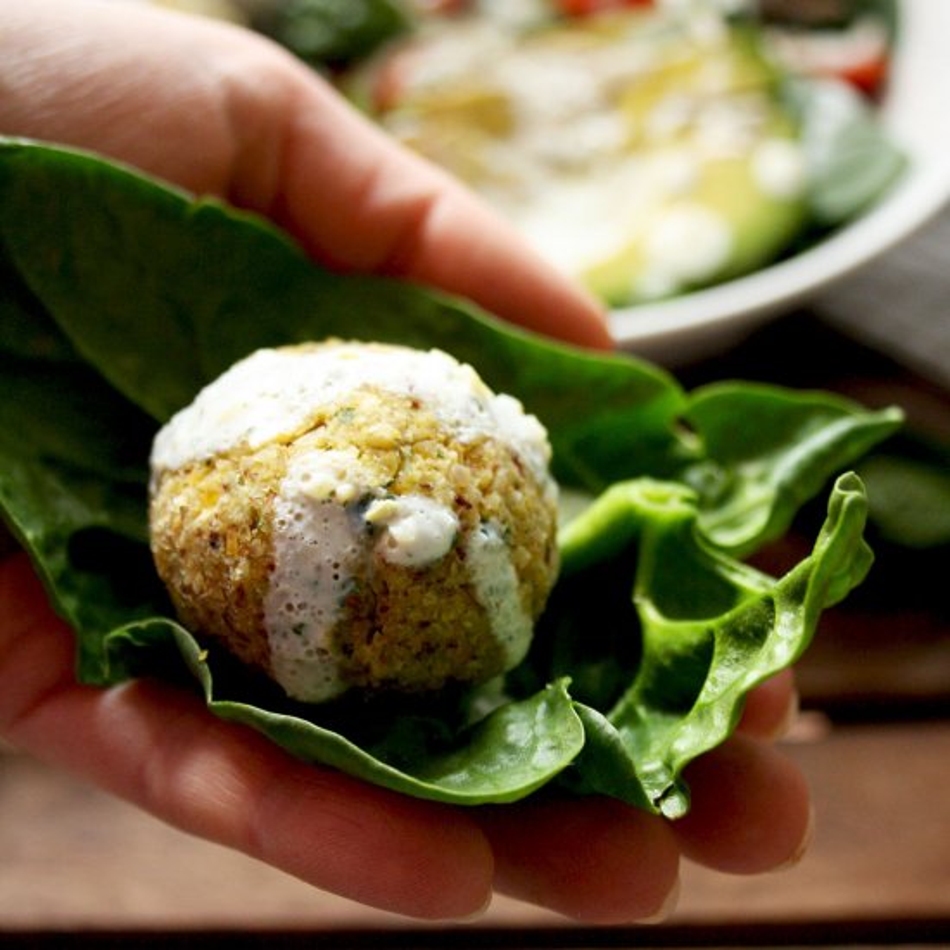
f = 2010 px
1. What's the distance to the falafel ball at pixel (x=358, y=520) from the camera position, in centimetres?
21.5
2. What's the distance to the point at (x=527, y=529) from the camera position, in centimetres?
22.6
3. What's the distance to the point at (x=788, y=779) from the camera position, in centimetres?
24.3
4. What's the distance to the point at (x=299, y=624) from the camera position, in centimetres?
21.7
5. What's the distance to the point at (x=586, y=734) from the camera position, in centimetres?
21.5
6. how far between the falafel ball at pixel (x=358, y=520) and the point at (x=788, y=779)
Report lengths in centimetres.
6.6
